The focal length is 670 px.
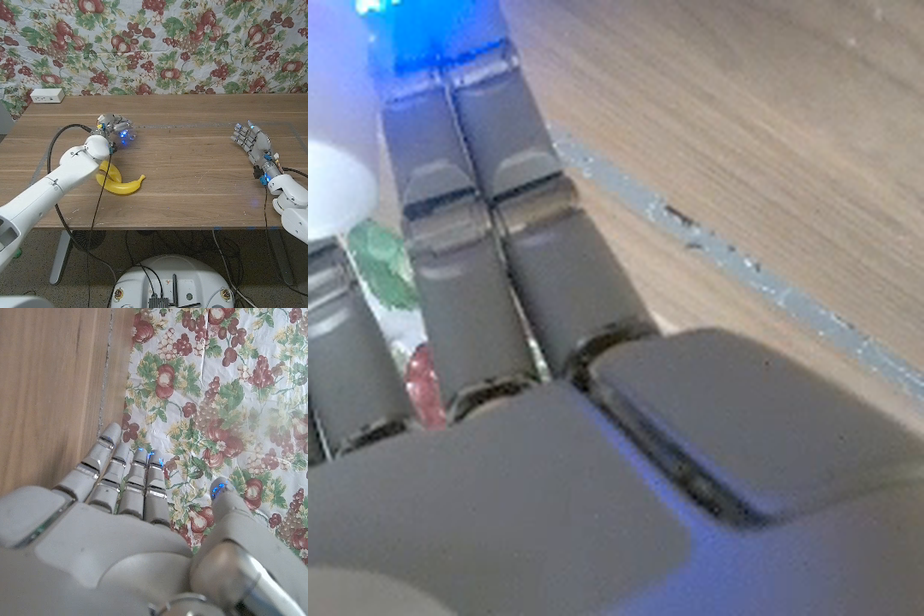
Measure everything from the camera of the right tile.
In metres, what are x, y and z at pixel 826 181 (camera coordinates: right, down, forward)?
(0.048, -0.030, 0.197)

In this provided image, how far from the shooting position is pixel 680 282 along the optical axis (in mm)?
305

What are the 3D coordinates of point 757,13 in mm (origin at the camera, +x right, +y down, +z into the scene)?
(26, -55, 152)

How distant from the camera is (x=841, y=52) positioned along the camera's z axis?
0.505 ft

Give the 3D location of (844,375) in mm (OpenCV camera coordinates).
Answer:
(82, 23, 319)

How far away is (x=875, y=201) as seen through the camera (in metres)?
0.199

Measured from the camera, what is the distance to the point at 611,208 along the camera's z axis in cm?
26.5

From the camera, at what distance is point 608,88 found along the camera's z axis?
19.4 cm

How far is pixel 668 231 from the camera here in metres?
0.262

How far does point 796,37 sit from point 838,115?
2.4cm

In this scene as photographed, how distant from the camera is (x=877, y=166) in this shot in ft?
0.605

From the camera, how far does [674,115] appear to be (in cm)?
19.5

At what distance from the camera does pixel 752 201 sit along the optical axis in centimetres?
22.2
